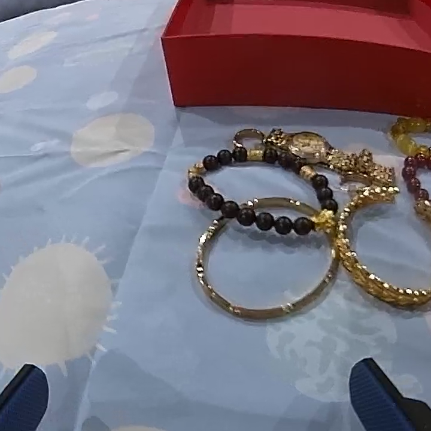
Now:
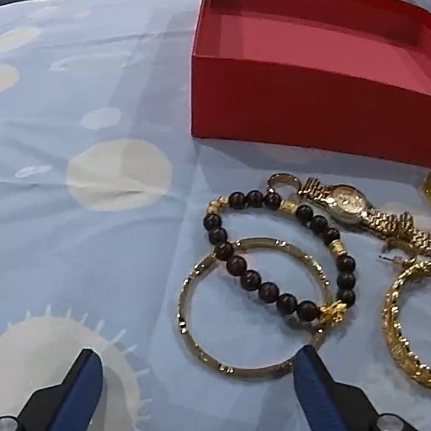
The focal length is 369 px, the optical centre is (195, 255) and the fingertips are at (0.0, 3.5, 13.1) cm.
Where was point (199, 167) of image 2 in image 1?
[179, 129]
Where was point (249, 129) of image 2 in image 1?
[225, 94]
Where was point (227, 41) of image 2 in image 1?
[218, 26]
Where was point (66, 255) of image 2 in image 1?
[65, 201]
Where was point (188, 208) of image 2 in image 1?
[167, 159]
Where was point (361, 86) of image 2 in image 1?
[326, 45]
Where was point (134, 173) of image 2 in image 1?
[124, 137]
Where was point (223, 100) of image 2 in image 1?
[198, 72]
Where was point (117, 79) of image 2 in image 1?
[118, 67]
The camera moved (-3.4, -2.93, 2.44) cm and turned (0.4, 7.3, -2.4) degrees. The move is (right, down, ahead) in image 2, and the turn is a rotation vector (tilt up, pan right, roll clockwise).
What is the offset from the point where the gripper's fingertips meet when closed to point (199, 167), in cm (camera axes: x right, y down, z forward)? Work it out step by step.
Match in image 1: (179, 129)
Lens distortion: small
Without the rotation = (179, 129) rotated by (-0.4, -7.3, 2.4) degrees = (137, 129)
Disparity in x = 137 - 199 = -62 px
Pixels from centre = 137 - 195 = -58 px
Depth = (focal length * move right - pixels from centre * move ahead) / disparity = (369 * (-3.4) - (-58) * 2.44) / (-62) = (-1254.6 - (-141.52)) / (-62) = -1113.08 / (-62) = 18.0 cm
Right of the camera = (x - centre x) * depth / focal length = (199 - 195) * 18.0 / 369 = 0.2 cm
Down from the camera = (y - centre y) * depth / focal length = (167 - 255) * 18.0 / 369 = -4.3 cm
Offset = (right, down, depth) - fingertips = (0.2, -4.3, 18.0) - (0.0, 3.5, 13.1) = (0.2, -7.8, 4.9) cm
Would the fingertips close on that exact spot? no
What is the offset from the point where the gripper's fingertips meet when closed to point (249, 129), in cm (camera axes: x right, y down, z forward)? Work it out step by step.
Match in image 1: (225, 94)
Lens distortion: significant, but it mostly cancels in the depth
Without the rotation = (225, 94) rotated by (-0.4, -7.3, 2.4) degrees = (185, 98)
Disparity in x = 185 - 249 = -64 px
Pixels from centre = 185 - 195 = -10 px
Depth = (focal length * move right - pixels from centre * move ahead) / disparity = (369 * (-3.4) - (-10) * 2.44) / (-64) = (-1254.6 - (-24.4)) / (-64) = -1230.2 / (-64) = 19.2 cm
Right of the camera: about 2.9 cm
Down from the camera: about -6.9 cm
Offset = (right, down, depth) - fingertips = (2.9, -6.9, 19.2) - (0.0, 3.5, 13.1) = (2.9, -10.4, 6.1) cm
Would the fingertips close on that exact spot? no
